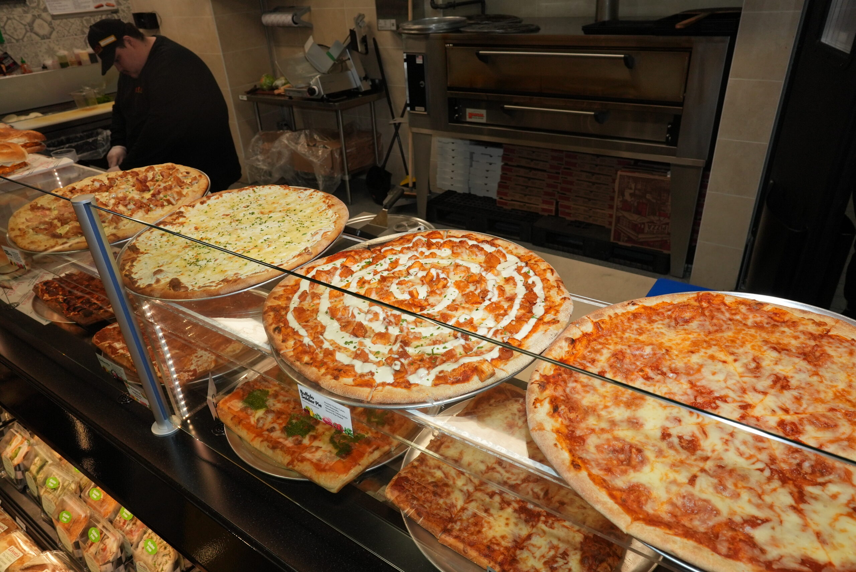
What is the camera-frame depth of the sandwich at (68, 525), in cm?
132.7
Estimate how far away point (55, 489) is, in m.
1.366
